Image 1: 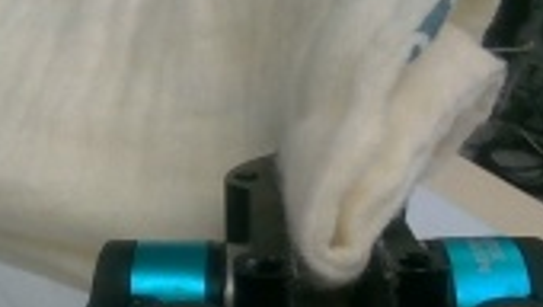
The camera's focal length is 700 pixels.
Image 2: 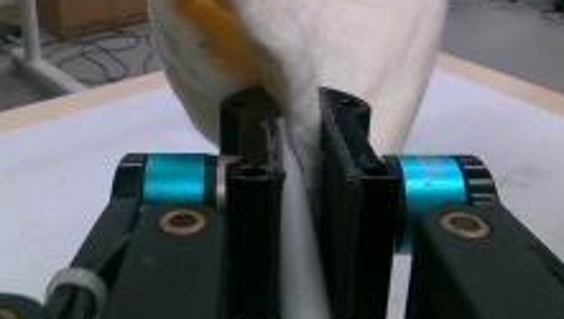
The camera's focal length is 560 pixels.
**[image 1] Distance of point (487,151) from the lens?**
about 1.65 m

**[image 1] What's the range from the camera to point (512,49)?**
about 1.63 m

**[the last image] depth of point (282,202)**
about 0.08 m

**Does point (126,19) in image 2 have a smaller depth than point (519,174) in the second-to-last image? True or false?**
false

